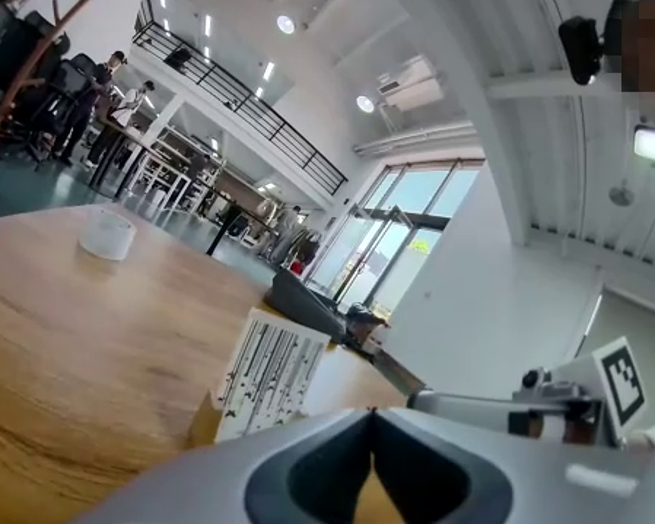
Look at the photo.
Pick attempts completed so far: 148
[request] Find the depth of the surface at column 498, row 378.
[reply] 173.7 cm
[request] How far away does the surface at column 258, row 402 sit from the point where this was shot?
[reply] 17.7 cm
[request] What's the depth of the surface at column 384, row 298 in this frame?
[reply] 390.3 cm
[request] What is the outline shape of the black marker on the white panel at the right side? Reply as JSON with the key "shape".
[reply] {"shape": "square"}
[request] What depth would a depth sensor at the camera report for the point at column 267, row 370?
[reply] 18.5 cm
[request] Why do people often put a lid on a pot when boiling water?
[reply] A lid keeps the heat in, so the water boils faster and uses less energy.
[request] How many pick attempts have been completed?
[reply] 148 pick attempts have been completed so far.
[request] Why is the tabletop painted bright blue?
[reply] The tabletop isn't blue; it is a brown wood colour.
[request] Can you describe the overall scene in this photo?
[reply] The view is tilted and shows a wooden table inside a bright, high-ceilinged room with white walls and a railed upper level. Part of a grey gripper fills the bottom edge, and a few things stand on or near the table. People and furniture can be seen in the background, along with tall glass windows.
